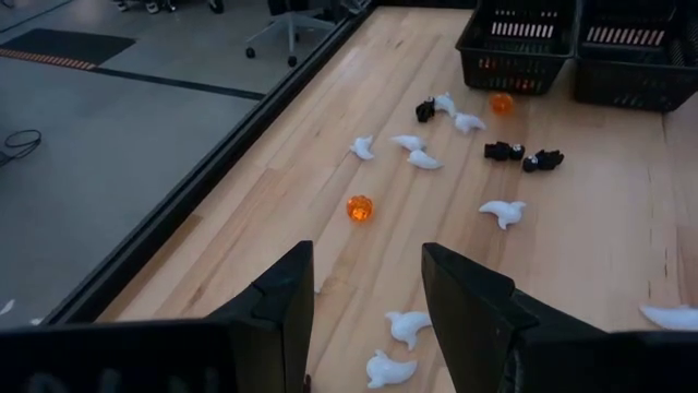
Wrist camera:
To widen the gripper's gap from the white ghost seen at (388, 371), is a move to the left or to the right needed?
Left.
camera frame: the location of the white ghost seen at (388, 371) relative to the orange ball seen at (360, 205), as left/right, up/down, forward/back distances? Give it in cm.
Right: 1.6 cm, down: 10.2 cm and back: 8.4 cm.
